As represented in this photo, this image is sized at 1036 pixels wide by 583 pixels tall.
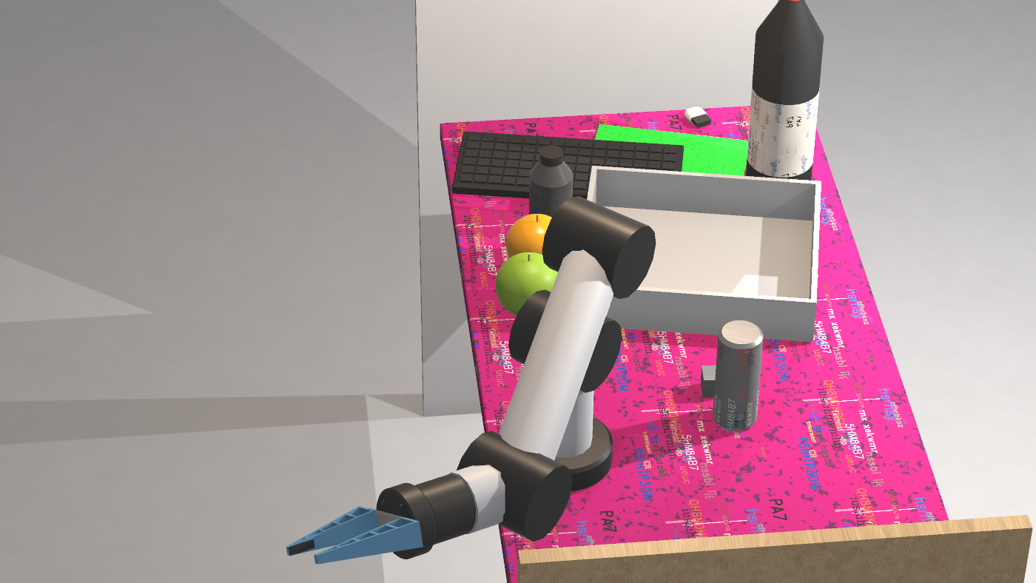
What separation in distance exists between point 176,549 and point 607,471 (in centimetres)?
122.3

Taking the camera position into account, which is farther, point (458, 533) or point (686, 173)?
point (686, 173)

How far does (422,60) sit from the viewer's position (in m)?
4.123

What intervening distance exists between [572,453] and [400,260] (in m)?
1.675

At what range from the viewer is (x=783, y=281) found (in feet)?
11.682

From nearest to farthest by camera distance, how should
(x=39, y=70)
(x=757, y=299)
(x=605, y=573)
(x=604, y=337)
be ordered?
(x=605, y=573)
(x=604, y=337)
(x=757, y=299)
(x=39, y=70)

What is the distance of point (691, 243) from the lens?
362.4 cm

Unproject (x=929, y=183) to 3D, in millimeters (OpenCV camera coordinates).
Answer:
(748, -197, 5073)

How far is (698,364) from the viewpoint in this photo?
343.8cm

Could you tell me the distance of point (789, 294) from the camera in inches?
139.34

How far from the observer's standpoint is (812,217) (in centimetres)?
366.1

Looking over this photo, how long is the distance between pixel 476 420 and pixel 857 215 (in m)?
0.883

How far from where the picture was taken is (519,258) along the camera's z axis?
3.479m

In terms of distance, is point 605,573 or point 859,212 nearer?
point 605,573

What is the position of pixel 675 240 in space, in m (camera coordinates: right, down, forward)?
(0.205, -0.067, 3.629)

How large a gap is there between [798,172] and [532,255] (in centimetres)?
42.1

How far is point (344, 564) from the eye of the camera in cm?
427.6
